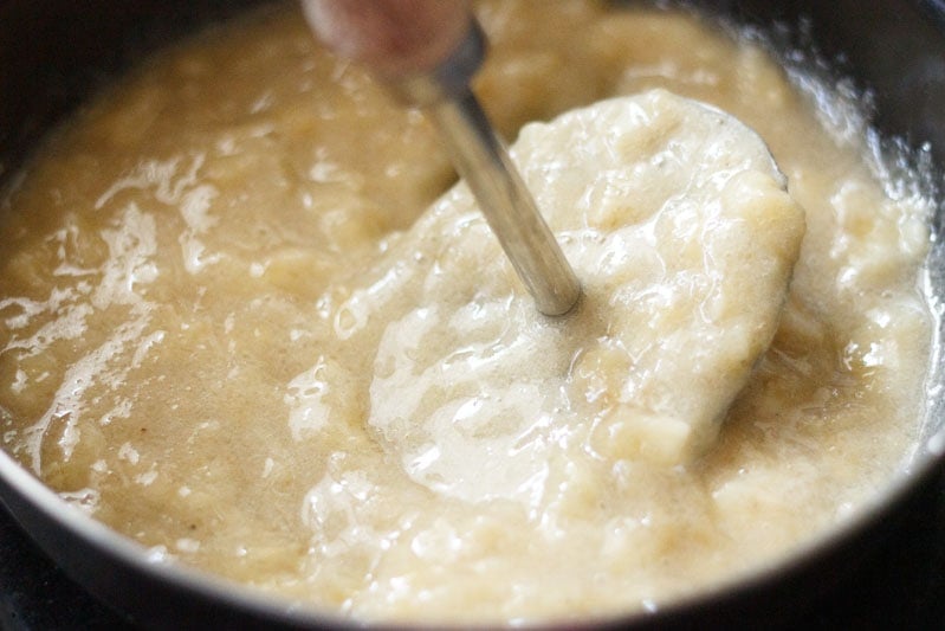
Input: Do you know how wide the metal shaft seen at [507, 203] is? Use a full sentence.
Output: To grasp the metal shaft seen at [507, 203], the gripper must open about 0.4 in.
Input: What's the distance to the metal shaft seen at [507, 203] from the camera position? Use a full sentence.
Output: The distance between the camera and the metal shaft seen at [507, 203] comes out to 12.9 in.
